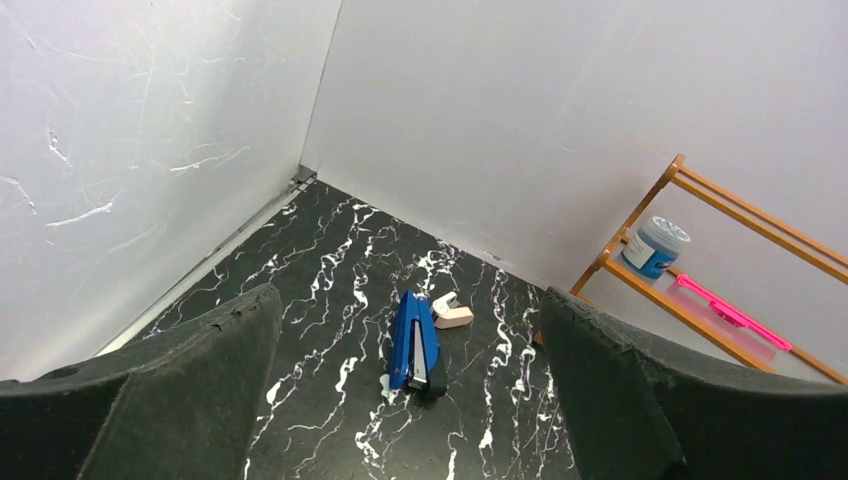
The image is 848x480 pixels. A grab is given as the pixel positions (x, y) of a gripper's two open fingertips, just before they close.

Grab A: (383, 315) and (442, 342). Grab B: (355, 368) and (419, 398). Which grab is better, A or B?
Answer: A

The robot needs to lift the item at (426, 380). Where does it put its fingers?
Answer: [[387, 322], [444, 354]]

